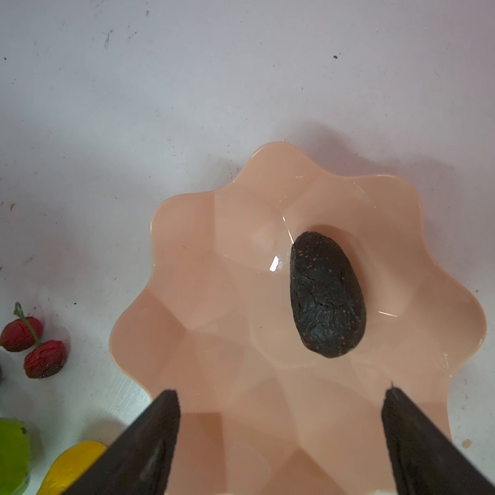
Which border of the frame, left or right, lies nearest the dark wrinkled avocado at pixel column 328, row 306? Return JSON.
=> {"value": "right"}
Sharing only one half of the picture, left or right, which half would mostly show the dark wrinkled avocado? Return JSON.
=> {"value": "right"}
